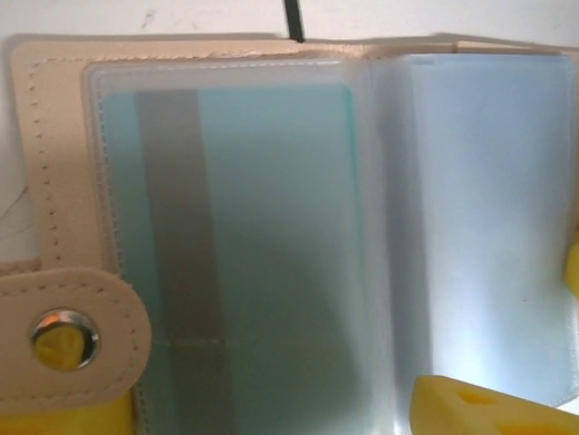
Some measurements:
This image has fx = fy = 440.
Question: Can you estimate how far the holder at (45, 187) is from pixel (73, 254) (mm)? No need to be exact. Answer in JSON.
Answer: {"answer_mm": 14}

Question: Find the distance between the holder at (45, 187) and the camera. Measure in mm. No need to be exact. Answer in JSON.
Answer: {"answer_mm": 85}

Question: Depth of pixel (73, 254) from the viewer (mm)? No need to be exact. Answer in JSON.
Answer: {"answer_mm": 87}

